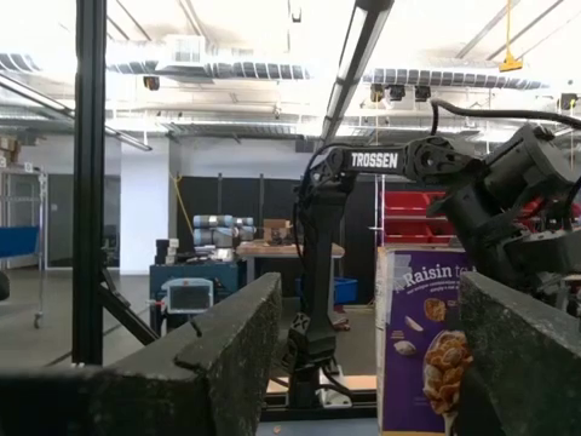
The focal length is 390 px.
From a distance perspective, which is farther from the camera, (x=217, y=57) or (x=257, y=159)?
(x=257, y=159)

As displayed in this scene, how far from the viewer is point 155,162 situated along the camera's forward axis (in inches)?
220.08

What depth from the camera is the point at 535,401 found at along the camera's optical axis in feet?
0.220

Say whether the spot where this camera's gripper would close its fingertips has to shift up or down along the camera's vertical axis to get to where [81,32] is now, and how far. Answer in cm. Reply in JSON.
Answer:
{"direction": "up", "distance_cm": 31.9}

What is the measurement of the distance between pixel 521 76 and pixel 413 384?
4339mm

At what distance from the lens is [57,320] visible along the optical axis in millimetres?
4255

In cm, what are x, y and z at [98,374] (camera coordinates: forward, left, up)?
(3.8, 1.8, -1.5)

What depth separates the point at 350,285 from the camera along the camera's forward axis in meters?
4.598

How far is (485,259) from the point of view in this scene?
15.37 inches

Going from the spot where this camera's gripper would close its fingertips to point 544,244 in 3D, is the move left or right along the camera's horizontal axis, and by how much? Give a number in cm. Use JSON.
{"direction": "right", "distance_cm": 22.0}

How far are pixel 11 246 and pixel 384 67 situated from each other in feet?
13.080

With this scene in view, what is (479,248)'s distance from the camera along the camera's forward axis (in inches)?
15.52

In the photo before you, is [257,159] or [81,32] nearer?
[81,32]

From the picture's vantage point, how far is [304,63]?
3797 mm

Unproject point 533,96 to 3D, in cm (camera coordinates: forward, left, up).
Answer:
(466.6, -311.3, 156.3)

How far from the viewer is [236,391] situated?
7.1 centimetres

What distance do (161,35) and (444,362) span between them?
437.0cm

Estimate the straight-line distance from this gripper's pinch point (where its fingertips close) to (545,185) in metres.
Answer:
0.339

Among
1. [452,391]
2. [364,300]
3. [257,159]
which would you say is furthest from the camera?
[257,159]

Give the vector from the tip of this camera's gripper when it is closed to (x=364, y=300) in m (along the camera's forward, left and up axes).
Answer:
(4.549, -0.892, -0.989)

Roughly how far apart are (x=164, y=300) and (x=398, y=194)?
2.916 meters

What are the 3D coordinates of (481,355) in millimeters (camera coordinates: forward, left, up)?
(87, -45, -32)

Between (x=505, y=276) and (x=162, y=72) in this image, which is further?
(x=162, y=72)

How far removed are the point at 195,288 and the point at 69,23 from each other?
8.951ft

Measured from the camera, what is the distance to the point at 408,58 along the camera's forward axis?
3.980 m

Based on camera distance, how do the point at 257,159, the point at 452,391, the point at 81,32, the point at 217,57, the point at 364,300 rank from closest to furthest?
1. the point at 452,391
2. the point at 81,32
3. the point at 217,57
4. the point at 364,300
5. the point at 257,159

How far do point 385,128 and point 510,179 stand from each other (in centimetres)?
498.8
